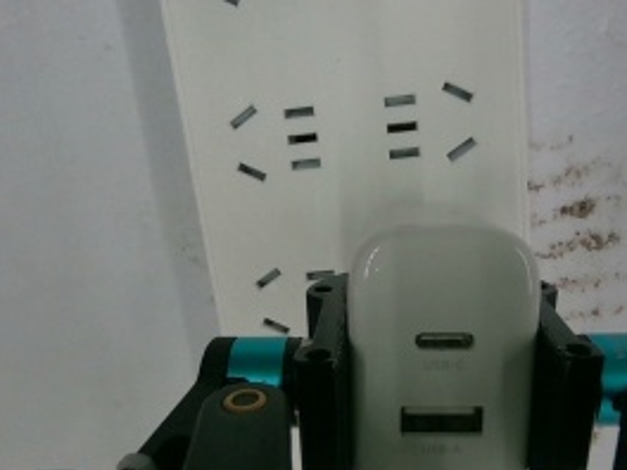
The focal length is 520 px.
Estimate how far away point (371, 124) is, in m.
0.128
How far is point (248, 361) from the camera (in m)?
0.086
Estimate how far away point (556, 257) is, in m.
0.162
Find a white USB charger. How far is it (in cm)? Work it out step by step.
Pixel: (440, 371)
Opposite edges: (355, 375), (530, 375)
Size in the image = 530 - 355 = 175 px
Physical size ≈ 3.0 cm
Depth = focal length * physical size / size in the image = 520 * 3.0 / 175 = 8.9 cm
